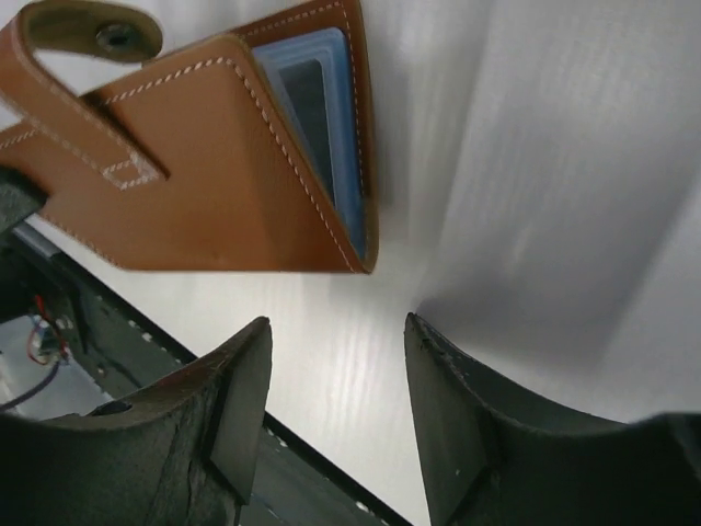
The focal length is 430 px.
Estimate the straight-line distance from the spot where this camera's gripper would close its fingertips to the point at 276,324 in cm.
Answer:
6.2

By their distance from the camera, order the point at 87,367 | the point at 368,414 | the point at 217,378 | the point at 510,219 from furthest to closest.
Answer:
1. the point at 87,367
2. the point at 368,414
3. the point at 510,219
4. the point at 217,378

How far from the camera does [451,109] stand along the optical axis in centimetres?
11.6

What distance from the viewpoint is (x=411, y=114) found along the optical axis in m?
0.123

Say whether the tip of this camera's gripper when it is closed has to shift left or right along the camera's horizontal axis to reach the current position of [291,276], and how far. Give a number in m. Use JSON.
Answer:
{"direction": "left", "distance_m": 0.021}

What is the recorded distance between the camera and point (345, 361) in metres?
0.181

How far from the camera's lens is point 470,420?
0.240ft

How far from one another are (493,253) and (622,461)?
8.8 cm

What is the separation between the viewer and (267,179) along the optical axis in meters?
0.108

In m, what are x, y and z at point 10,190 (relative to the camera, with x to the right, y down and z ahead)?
(-0.104, -0.023, 0.129)

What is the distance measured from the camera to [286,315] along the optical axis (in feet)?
0.639

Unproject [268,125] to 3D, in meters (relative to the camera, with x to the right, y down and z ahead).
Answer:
(-0.018, -0.032, 0.097)

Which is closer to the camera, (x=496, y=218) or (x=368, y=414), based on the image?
(x=496, y=218)

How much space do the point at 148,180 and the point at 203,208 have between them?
0.054 feet

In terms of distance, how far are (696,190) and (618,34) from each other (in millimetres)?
37

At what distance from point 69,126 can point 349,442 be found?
0.167 m

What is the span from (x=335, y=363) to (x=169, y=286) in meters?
0.126

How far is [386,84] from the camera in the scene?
12.4 centimetres

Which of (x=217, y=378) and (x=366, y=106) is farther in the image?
(x=366, y=106)

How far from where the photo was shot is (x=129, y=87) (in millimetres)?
98

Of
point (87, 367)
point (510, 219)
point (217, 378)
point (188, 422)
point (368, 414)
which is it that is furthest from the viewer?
point (87, 367)

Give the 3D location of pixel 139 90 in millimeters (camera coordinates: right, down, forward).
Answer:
(-48, -40, 98)

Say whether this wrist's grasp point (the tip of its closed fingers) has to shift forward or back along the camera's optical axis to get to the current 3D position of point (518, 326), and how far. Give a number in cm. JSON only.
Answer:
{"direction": "back", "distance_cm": 2.2}

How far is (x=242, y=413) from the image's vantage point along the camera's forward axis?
0.328ft

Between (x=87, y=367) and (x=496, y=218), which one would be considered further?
(x=87, y=367)

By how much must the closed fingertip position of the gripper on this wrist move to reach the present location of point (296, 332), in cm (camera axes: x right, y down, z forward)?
(-2.1, 1.0, 4.6)

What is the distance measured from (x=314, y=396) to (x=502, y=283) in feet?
0.379
